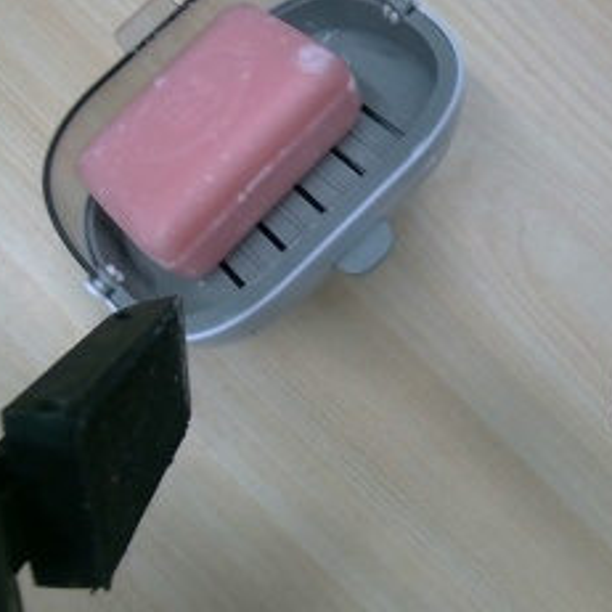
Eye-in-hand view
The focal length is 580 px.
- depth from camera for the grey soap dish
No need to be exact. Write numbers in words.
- One hundred sixty-six millimetres.
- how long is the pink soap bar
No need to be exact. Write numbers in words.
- Seventy-eight millimetres.
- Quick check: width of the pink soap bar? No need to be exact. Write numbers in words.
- Fifty-three millimetres.
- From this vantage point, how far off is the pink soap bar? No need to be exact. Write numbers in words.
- One hundred sixty-five millimetres.
